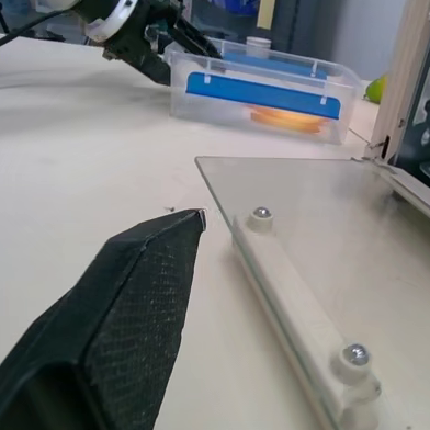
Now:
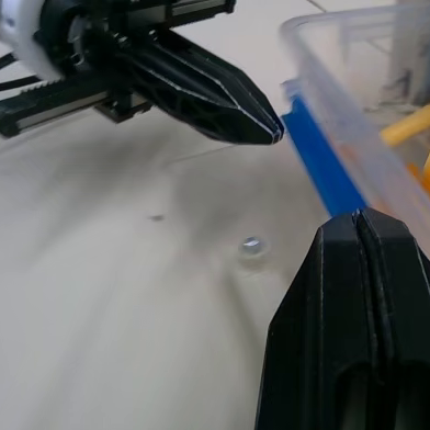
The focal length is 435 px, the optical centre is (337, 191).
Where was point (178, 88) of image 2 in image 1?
moved
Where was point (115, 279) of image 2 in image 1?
hidden
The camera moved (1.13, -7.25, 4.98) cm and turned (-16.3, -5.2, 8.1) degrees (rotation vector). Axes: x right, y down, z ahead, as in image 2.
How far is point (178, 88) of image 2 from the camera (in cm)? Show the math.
In image 1: it moved, so can't triangulate
Estimated depth ≈ 16.4 cm
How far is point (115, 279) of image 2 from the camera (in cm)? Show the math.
In image 1: hidden, so can't triangulate
Estimated depth ≈ 20.6 cm
